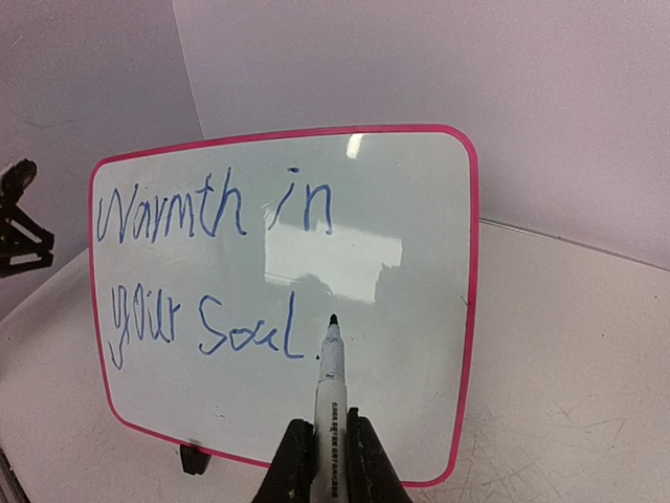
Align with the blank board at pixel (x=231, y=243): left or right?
Pretty sure it's left.
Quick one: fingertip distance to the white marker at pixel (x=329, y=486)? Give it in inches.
I estimate 0.9 inches.
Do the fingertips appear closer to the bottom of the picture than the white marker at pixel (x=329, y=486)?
No.
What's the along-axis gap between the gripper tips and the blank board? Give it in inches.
Around 7.1 inches forward.
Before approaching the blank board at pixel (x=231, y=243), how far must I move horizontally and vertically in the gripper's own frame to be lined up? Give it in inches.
It's 2.9 inches left and 1.0 inches down in the gripper's frame.
